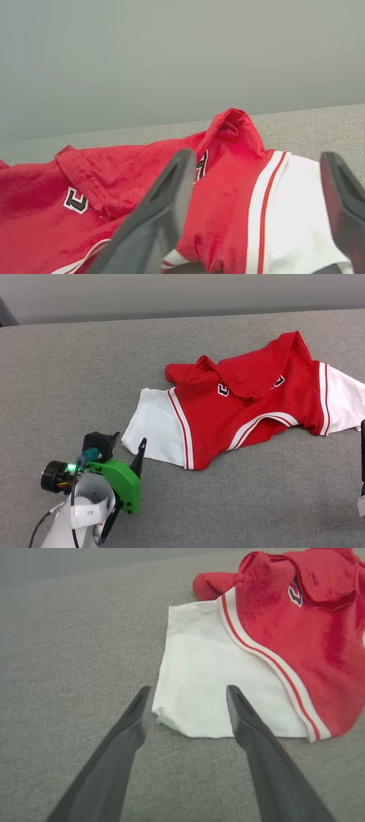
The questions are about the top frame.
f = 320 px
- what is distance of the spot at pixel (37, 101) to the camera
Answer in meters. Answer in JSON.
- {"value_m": 0.782}
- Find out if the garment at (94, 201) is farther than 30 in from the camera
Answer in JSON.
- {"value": false}
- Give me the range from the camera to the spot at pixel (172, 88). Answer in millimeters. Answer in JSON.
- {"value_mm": 665}
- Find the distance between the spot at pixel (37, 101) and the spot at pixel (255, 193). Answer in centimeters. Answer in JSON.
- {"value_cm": 66.4}
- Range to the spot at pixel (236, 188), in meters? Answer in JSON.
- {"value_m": 0.261}
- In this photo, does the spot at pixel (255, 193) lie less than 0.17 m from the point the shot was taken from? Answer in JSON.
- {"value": false}
